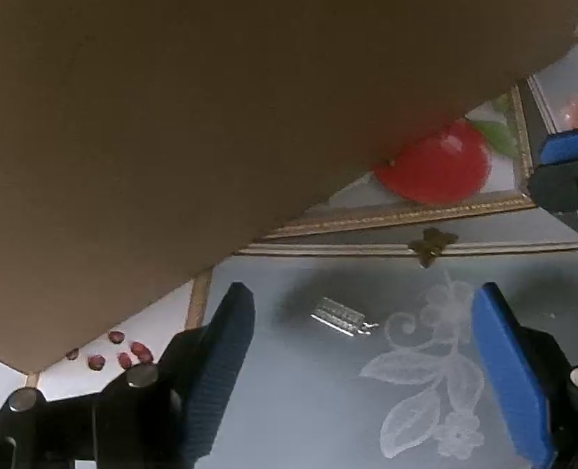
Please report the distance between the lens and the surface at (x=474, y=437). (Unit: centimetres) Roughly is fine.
11cm
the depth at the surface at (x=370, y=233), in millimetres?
147mm
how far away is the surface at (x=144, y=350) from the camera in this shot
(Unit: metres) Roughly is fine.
0.13m
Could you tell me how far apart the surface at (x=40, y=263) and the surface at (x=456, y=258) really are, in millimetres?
127mm
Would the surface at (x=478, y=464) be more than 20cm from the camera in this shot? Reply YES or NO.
NO
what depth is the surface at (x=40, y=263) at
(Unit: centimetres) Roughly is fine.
10cm
